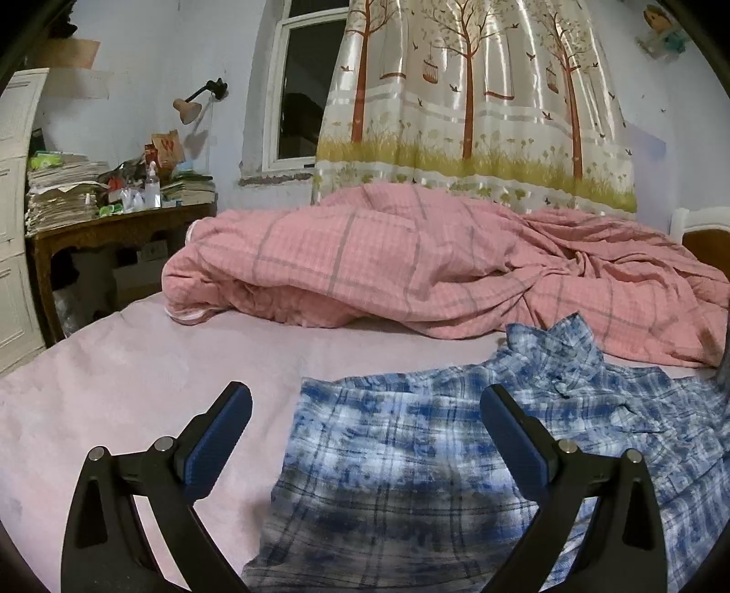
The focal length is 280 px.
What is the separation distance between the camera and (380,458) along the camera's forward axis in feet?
0.67

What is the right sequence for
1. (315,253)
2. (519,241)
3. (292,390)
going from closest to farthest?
1. (292,390)
2. (315,253)
3. (519,241)

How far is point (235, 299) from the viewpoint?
461 millimetres

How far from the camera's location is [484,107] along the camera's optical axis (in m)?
0.79

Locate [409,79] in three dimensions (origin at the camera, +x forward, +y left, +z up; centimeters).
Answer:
(76.2, -16.3, 80.9)

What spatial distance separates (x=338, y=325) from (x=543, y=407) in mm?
323

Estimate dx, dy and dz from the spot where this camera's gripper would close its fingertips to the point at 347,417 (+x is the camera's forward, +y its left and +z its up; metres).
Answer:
(0.117, 0.015, -0.070)

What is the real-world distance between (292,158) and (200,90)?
0.66 meters

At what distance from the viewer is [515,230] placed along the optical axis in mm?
552

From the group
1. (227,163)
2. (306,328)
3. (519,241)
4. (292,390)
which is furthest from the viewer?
(227,163)

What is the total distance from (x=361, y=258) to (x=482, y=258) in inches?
8.61

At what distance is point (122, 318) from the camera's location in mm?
420

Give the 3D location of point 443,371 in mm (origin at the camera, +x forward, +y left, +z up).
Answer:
(320, -94, -81)

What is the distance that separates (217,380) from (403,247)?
31.5cm

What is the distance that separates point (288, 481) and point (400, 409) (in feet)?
0.43

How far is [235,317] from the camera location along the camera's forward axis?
18.36 inches

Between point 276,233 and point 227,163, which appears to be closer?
point 276,233

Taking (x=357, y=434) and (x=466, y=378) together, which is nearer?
(x=357, y=434)

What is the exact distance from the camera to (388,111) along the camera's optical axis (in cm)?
77.9

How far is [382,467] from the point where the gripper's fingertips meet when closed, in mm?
115

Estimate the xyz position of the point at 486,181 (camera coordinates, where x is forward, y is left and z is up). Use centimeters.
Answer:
(86.9, -43.8, 43.9)

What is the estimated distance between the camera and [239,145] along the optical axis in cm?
109.7

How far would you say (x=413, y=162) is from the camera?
919 millimetres

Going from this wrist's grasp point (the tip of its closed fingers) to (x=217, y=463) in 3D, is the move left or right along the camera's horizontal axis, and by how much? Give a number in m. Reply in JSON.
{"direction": "left", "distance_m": 0.047}

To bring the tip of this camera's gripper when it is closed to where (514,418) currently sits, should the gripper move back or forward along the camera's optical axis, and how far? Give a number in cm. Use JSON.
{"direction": "back", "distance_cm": 5.1}

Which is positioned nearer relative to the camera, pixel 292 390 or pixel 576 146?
pixel 292 390

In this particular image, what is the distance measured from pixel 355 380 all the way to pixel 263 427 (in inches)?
4.48
